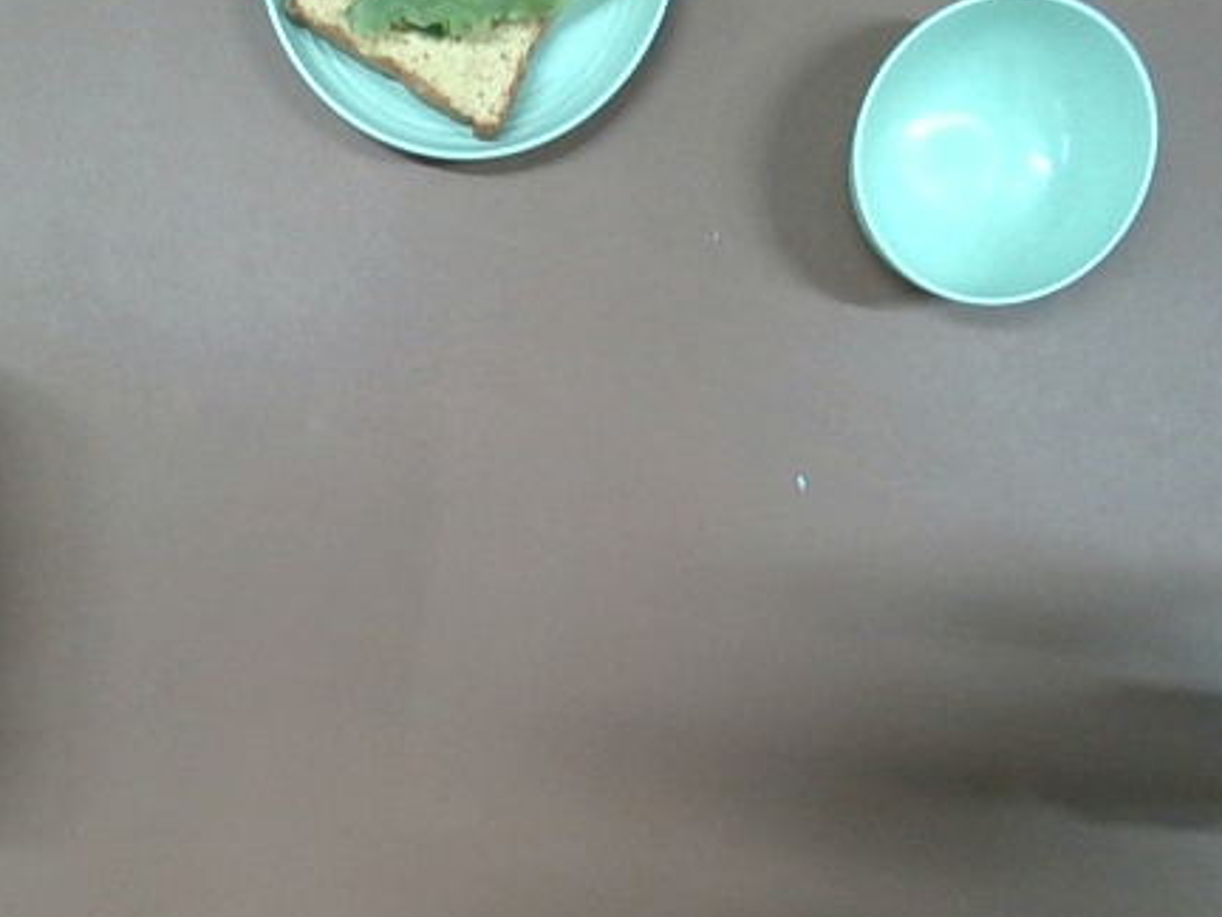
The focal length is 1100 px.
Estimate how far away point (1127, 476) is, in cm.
56.9
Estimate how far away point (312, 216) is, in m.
0.56
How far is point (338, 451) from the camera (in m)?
0.58
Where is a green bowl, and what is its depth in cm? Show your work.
Location: (1005, 140)
Endpoints: (852, 147), (1155, 147)
Apparent span = 1155 − 852 = 303 px
Actual span ≈ 13.1 cm
Distance from the camera = focal length × actual span / apparent span = 1100 × 13.1 / 303 = 47.6 cm
